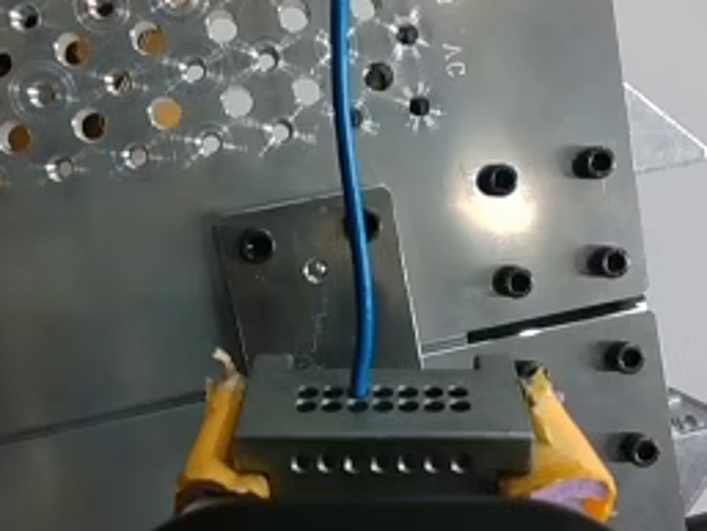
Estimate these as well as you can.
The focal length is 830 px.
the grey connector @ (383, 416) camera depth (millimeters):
116
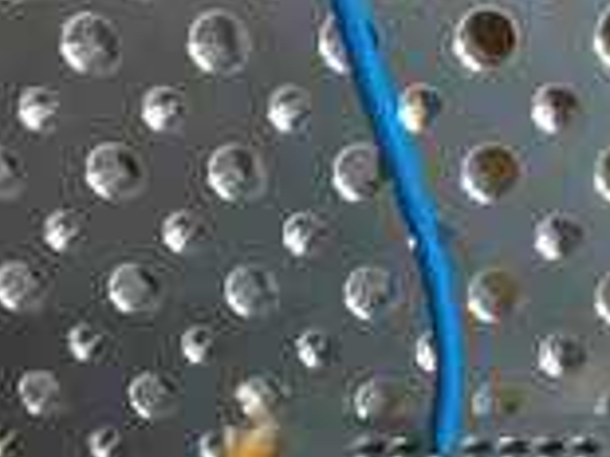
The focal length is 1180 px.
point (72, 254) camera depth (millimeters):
202
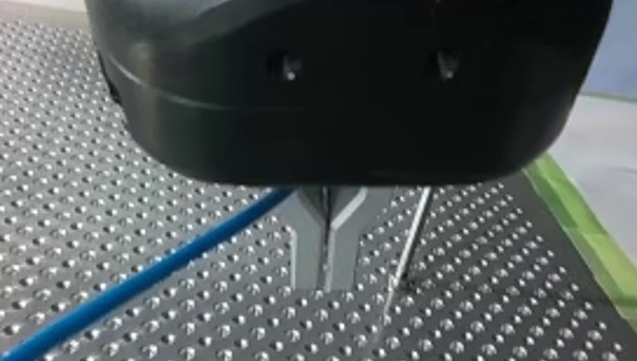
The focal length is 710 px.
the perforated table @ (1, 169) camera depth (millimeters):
486
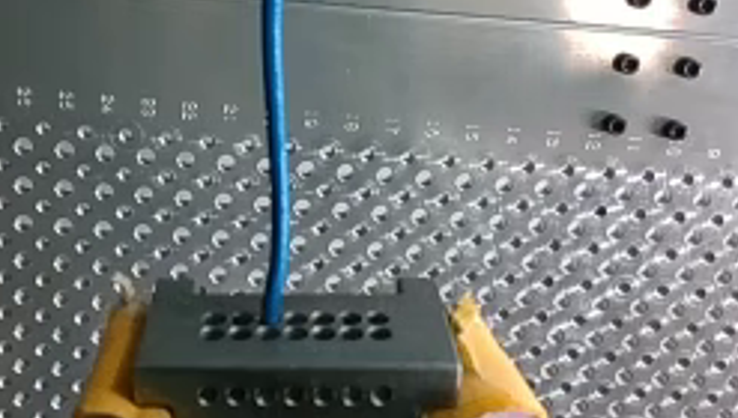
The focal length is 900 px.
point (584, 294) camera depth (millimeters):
483
